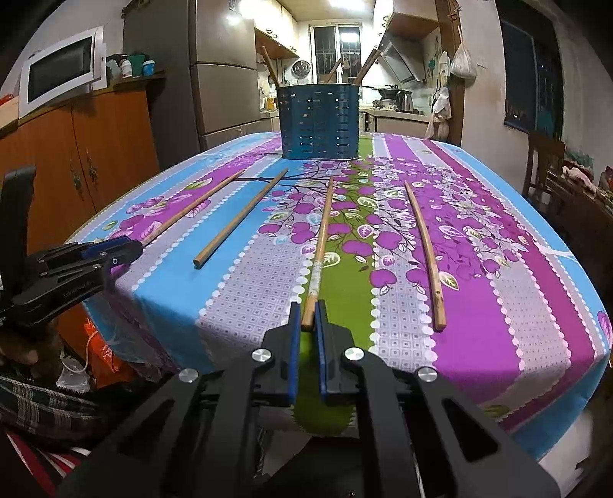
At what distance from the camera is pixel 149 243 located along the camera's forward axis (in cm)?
21.1

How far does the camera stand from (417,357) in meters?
0.104

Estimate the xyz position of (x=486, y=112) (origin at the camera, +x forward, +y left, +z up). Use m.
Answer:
(1.007, -1.188, 0.943)

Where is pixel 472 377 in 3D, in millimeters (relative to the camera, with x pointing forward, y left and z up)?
(91, -89, -67)

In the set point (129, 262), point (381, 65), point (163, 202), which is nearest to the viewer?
point (129, 262)

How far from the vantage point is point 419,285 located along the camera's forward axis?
0.483ft

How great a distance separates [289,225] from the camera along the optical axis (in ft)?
0.717

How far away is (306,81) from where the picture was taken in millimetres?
2849

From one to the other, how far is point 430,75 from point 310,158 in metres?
2.101

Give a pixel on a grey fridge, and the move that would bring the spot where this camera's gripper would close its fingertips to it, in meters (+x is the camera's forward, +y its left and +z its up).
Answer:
[226, 76], offset (0.739, 0.406, 0.910)

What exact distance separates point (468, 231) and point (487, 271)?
0.063 meters

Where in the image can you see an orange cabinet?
[96,153]

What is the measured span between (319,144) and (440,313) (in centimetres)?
35.7

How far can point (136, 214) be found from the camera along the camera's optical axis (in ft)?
0.922

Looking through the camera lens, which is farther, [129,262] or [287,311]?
[129,262]

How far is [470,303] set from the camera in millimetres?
128

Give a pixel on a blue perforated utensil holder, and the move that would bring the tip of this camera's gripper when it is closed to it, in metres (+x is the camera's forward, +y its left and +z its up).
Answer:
(320, 122), offset (0.232, -0.020, 0.262)

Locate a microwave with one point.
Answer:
(61, 72)

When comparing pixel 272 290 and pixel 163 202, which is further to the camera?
pixel 163 202

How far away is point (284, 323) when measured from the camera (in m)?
0.130

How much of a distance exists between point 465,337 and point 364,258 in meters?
0.094
